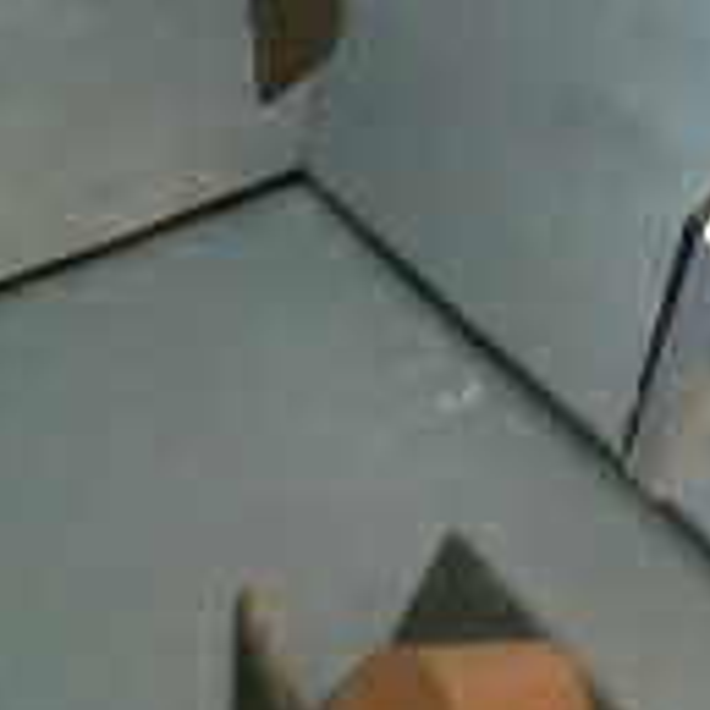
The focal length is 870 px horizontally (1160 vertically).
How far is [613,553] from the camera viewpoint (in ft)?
1.27

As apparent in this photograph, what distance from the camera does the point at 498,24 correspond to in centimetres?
51.5

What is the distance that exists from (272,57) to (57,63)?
1.218 feet

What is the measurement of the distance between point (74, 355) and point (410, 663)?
27.0 centimetres

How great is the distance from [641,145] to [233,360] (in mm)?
230

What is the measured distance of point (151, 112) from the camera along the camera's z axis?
19.86 inches

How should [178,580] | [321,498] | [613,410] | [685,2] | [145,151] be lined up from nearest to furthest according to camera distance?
[178,580] < [321,498] < [613,410] < [685,2] < [145,151]

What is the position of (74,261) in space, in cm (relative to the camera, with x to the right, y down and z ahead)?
(-15.3, -3.8, 48.2)

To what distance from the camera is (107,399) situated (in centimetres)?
41.5

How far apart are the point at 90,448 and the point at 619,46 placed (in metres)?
0.32

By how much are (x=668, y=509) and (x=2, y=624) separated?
0.29 metres

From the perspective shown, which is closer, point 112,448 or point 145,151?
point 112,448

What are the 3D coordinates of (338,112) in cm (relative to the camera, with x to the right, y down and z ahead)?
(-1.0, -11.6, 55.7)

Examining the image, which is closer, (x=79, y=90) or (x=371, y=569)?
(x=371, y=569)

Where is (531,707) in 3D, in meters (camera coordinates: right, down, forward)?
(0.052, 0.078, 0.250)

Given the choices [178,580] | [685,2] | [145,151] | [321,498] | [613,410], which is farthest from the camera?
[145,151]

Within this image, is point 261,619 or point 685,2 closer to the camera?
point 261,619

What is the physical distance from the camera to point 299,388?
0.44 metres

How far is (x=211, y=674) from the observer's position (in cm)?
32.5

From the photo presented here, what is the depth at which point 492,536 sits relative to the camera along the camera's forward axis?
0.39m

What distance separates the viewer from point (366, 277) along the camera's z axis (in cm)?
50.7

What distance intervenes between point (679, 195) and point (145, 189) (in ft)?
0.96

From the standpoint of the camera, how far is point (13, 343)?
0.43m
